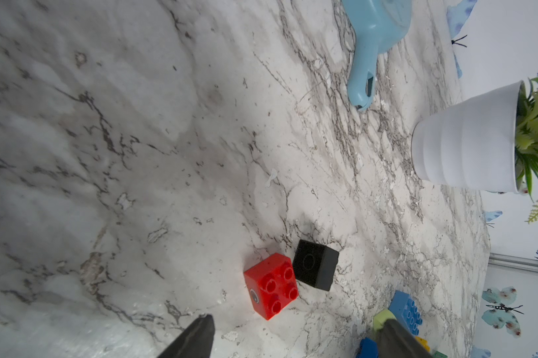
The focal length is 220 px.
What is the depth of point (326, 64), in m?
0.217
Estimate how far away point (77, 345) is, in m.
0.111
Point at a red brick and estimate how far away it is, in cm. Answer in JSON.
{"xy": [271, 286], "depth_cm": 15.9}
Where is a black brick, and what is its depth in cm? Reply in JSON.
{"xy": [315, 263], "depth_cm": 18.3}
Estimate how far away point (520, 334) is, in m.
0.669
